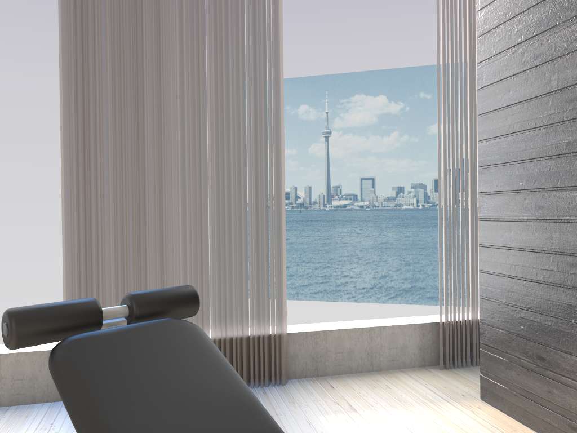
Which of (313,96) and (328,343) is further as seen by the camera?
(313,96)

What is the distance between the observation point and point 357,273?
3190 centimetres

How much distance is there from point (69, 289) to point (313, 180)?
30.4 metres

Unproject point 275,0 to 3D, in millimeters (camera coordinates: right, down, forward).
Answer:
(-69, -1168, 2707)

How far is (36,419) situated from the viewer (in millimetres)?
2282

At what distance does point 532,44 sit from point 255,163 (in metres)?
1.40

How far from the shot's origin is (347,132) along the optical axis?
3199cm

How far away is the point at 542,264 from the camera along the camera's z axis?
6.68ft

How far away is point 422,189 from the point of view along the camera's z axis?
1209 inches

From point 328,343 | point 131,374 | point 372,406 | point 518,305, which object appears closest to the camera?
point 131,374

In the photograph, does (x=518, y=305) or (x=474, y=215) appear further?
(x=474, y=215)

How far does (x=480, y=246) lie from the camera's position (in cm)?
243

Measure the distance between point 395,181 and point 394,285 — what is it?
652cm

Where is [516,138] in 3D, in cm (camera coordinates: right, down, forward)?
(99, -34, 217)

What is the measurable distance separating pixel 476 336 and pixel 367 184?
29.1 metres

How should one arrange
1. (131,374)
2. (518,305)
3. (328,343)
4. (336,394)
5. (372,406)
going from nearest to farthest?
1. (131,374)
2. (518,305)
3. (372,406)
4. (336,394)
5. (328,343)

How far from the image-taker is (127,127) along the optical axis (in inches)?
98.2

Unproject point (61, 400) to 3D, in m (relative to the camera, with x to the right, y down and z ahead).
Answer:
(-1.14, 0.92, 2.50)

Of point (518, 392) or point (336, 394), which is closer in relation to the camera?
point (518, 392)

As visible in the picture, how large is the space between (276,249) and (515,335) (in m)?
1.22

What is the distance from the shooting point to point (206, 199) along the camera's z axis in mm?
2617

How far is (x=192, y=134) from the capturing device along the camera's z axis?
8.49 ft

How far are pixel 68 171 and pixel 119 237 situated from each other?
0.40 metres
